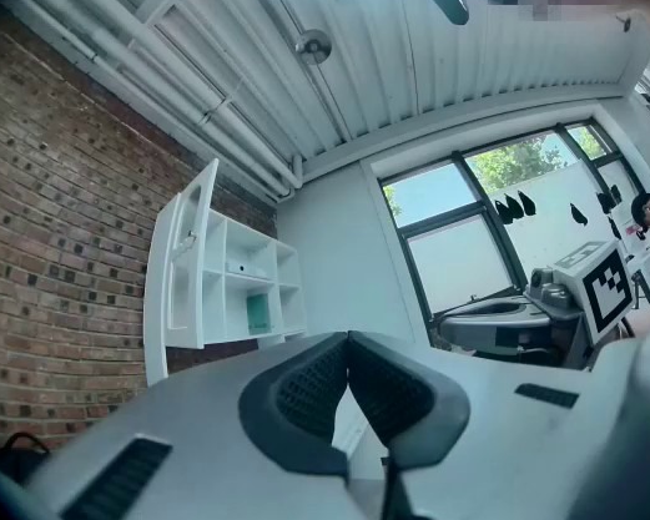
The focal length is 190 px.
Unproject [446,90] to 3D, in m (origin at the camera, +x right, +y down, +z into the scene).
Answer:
(1.219, -1.748, 1.241)

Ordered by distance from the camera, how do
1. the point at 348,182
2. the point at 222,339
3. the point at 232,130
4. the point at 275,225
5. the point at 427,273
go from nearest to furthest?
1. the point at 222,339
2. the point at 232,130
3. the point at 427,273
4. the point at 348,182
5. the point at 275,225

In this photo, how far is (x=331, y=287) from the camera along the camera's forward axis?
174.3 cm

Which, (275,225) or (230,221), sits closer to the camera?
(230,221)

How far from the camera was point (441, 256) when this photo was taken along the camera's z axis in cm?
163.2

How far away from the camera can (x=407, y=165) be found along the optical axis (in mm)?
1847

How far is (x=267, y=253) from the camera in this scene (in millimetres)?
1443

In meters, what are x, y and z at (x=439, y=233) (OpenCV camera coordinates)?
(1.159, -0.250, 1.682)

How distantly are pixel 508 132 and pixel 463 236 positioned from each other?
154.1 centimetres

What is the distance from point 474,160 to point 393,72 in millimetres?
1361

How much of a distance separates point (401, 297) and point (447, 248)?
2.403 ft

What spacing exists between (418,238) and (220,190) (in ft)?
6.390

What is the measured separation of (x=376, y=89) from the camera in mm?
1299

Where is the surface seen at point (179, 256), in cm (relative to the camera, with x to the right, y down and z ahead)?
(-56.1, -0.2, 64.4)

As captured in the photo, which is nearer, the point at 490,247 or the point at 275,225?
the point at 490,247

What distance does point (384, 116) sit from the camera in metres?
1.609

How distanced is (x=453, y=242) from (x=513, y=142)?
5.383ft

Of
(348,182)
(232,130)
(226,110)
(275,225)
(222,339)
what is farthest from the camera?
(275,225)

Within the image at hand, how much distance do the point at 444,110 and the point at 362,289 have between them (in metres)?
2.117

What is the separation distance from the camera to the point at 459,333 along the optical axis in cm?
13.8

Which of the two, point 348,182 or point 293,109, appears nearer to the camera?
point 293,109

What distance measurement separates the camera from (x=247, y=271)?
1.130 meters

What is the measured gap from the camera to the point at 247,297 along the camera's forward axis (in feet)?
4.555
